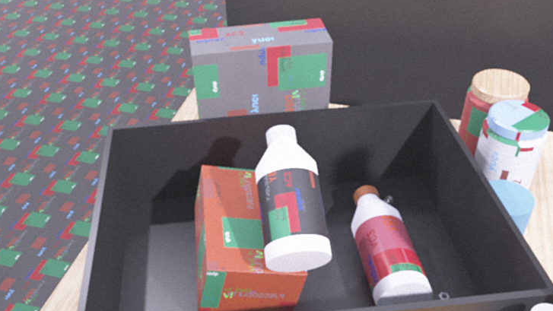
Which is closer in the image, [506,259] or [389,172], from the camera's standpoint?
[506,259]

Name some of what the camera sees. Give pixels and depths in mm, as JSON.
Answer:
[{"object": "jar", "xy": [512, 141], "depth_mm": 651}, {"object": "box", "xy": [236, 249], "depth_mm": 574}, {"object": "bottle", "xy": [290, 205], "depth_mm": 534}]

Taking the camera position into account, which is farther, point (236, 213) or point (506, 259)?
point (236, 213)

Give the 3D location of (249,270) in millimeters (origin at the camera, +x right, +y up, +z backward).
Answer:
(-27, -111, -556)

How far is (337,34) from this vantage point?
1089mm

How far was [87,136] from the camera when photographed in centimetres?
211.6

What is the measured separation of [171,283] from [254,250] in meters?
0.124

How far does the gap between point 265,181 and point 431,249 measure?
244mm

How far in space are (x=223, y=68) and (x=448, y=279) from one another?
13.61 inches

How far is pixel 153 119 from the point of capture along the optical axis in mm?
2201

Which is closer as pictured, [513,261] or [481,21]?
[513,261]

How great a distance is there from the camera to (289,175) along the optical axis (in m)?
0.549

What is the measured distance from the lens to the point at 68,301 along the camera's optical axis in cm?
62.9

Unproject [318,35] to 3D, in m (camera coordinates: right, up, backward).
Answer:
(0.048, 0.139, -0.674)

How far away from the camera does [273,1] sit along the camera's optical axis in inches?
42.54

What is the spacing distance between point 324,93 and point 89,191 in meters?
1.365

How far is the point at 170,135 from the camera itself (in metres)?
0.691

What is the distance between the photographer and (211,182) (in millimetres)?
648
